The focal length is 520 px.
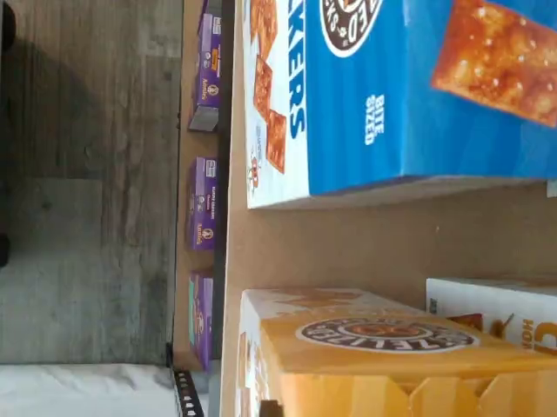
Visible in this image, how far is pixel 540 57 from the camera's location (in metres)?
0.13

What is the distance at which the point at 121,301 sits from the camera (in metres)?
1.00

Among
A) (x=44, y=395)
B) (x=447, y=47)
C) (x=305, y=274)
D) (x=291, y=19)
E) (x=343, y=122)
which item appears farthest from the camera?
(x=44, y=395)

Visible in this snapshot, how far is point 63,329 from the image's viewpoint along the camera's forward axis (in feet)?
3.19

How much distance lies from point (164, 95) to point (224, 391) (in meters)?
0.82

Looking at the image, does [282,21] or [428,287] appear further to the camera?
[428,287]

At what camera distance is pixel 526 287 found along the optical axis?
0.937ft

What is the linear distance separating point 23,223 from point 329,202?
85.5 cm

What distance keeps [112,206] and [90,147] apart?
0.390 ft

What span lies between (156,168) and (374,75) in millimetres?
927

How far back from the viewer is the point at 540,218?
1.253ft

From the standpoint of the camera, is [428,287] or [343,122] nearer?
[343,122]

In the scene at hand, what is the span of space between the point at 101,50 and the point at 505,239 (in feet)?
2.90

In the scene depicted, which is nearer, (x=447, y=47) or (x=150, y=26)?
(x=447, y=47)

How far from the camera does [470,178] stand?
0.459ft

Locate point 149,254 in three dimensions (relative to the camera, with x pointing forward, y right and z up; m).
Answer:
(1.018, -0.265, -0.072)

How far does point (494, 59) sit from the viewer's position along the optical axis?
128 millimetres

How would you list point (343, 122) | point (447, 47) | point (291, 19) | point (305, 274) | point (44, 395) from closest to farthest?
point (447, 47) → point (343, 122) → point (291, 19) → point (305, 274) → point (44, 395)

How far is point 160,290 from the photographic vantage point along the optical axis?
1021 millimetres

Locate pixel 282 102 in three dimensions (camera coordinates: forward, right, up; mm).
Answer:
(238, -2, 53)

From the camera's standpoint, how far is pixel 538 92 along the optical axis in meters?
0.13

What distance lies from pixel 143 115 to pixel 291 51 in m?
0.86

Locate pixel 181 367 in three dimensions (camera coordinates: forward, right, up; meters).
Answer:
(0.960, -0.190, -0.272)
